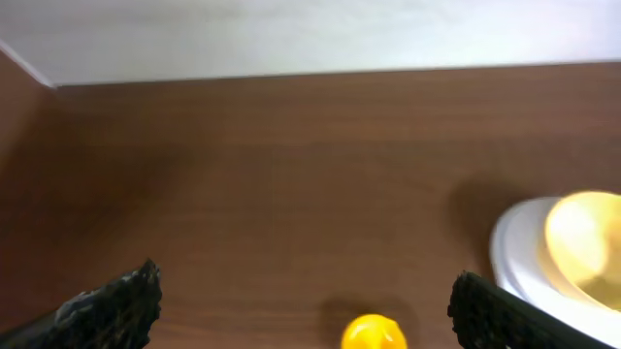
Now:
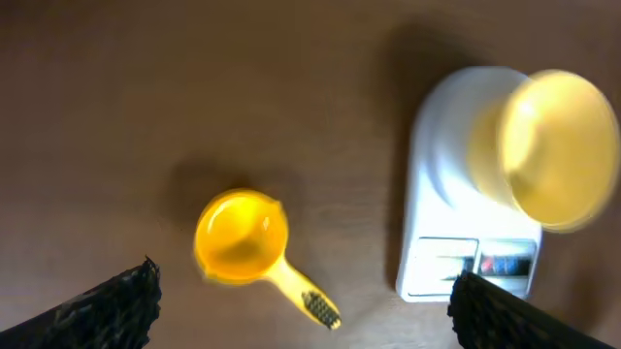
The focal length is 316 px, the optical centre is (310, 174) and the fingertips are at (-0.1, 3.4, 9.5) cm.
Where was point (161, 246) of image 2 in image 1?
out of view
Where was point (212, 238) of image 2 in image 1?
out of view
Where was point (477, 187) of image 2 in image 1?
[560, 292]
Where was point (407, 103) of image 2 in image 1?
[479, 238]
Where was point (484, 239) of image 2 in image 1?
out of view
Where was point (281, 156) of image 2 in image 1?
[391, 289]
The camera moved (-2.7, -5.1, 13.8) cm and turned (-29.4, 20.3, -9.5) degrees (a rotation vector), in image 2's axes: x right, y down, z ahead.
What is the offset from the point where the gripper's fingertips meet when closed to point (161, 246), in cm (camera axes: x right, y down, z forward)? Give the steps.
Same point in image 1: out of view, so can't triangulate
Estimated depth ≈ 23.9 cm
Right of the camera = (x − centre x) × depth / focal length = (161 − 310) × 23.9 / 316 = -11.3 cm
Down from the camera = (y − centre y) × depth / focal length = (246 − 174) × 23.9 / 316 = 5.4 cm
From the fingertips = (right, down, depth) − fingertips = (-11.3, 5.4, 23.9) − (-0.1, 3.4, 9.5) = (-11.2, 2.0, 14.4) cm
Would closing now pinch that exact spot? no
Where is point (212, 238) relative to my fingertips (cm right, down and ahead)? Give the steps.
Same point in image 1: out of view, so can't triangulate
Estimated depth ≈ 23.4 cm
Right of the camera ≈ -7.4 cm
Down from the camera ≈ 4.8 cm
From the fingertips = (right, down, depth) − fingertips = (-7.4, 4.8, 23.4) − (-0.1, 3.4, 9.5) = (-7.3, 1.4, 13.9) cm
Would closing now pinch that exact spot? no
